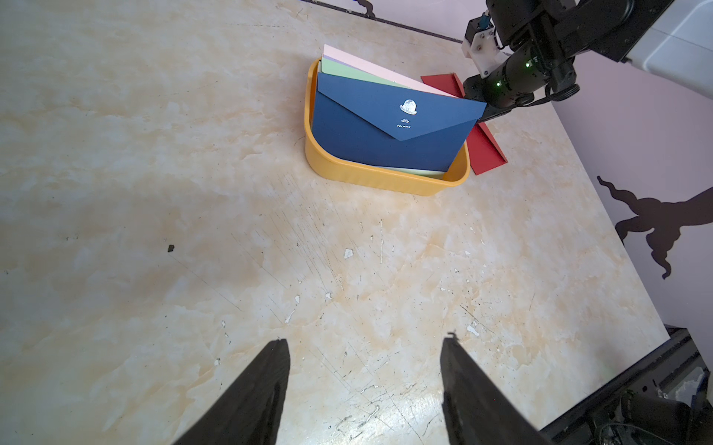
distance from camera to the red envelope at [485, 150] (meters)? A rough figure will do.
approx. 0.48 meters

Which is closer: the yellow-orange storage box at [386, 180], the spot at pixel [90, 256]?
the spot at pixel [90, 256]

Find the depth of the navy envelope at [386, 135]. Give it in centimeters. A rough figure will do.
approx. 32 centimeters

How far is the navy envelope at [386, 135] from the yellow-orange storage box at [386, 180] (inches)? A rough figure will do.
approx. 2 inches

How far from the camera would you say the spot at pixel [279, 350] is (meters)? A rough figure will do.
approx. 0.09 meters

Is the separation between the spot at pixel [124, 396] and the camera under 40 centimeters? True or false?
true

